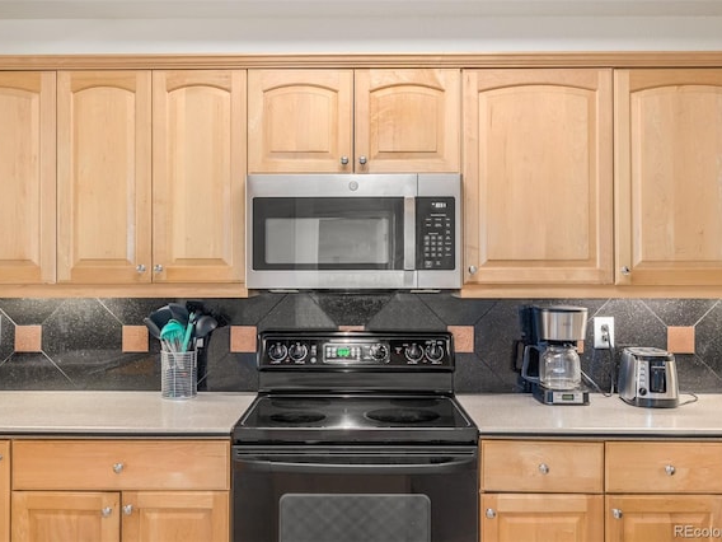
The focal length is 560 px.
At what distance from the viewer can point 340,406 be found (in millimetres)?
2055

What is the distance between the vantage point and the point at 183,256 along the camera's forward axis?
2.00 m

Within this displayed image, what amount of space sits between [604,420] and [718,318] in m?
0.89

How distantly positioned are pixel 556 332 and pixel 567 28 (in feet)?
3.82

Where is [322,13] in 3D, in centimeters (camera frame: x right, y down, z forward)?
(-15, -98, 213)

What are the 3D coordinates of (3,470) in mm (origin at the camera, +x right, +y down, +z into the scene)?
(-1118, 621, 1719)

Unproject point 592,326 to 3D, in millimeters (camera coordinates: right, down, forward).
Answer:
(961, 229, 2333)

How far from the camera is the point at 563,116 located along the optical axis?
2009 mm

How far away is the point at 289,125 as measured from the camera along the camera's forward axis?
2.00 meters

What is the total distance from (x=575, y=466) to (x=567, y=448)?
0.06 metres

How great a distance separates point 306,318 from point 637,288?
1262 mm

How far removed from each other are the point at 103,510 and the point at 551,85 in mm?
2065

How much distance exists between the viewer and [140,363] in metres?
2.32

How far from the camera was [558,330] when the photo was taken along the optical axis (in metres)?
2.04

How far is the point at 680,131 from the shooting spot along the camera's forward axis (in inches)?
78.8

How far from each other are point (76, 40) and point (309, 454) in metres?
1.77

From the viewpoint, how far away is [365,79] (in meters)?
2.01

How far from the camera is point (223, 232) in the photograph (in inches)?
78.6
